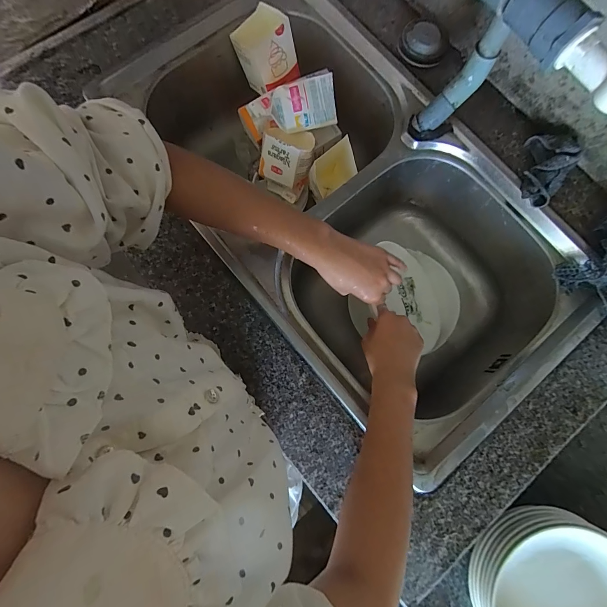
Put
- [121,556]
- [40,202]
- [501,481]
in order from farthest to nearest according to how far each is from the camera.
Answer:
[501,481] > [40,202] > [121,556]

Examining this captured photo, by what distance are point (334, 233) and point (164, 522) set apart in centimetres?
31.4

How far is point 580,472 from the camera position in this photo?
49.3cm

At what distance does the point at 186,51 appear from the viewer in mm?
510

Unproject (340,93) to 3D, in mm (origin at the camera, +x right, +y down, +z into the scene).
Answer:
(64, -359, 550)

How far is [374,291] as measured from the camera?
39.1cm

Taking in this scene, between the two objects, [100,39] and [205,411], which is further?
[100,39]

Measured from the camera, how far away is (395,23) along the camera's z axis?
51.6cm

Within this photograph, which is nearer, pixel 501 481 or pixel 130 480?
pixel 130 480

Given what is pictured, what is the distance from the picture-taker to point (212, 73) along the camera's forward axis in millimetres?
540

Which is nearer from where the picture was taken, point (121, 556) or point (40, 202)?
point (121, 556)

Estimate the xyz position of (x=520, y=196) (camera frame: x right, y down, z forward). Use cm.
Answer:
(32.0, -15.6, 46.5)

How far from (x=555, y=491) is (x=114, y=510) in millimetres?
612

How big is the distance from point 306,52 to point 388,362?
1.749 feet

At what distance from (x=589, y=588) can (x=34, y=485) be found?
0.617m

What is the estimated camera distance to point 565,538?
1.307 feet

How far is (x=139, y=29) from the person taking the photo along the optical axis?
509 millimetres

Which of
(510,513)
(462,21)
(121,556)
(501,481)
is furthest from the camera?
(462,21)

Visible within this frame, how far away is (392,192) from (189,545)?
1.831 feet

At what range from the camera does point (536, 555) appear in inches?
16.24

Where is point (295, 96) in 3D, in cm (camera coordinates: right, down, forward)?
(-1.3, -32.8, 50.9)

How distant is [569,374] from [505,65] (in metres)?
0.458

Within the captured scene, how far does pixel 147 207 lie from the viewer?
26.3 cm
